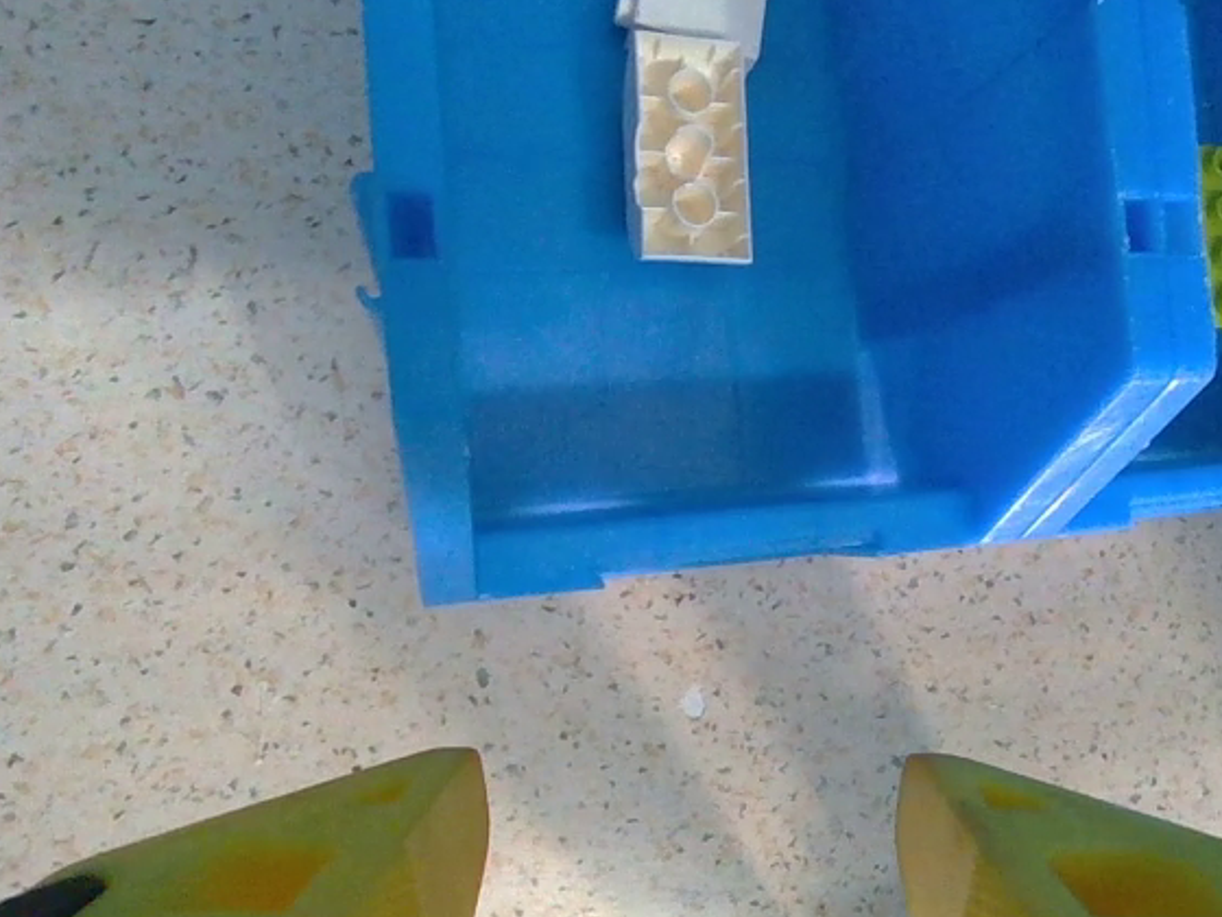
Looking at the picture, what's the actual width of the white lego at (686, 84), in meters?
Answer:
Approx. 0.034 m
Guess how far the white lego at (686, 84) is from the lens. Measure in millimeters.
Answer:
Approx. 238 mm
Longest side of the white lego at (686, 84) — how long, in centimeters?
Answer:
Approx. 6.3 cm
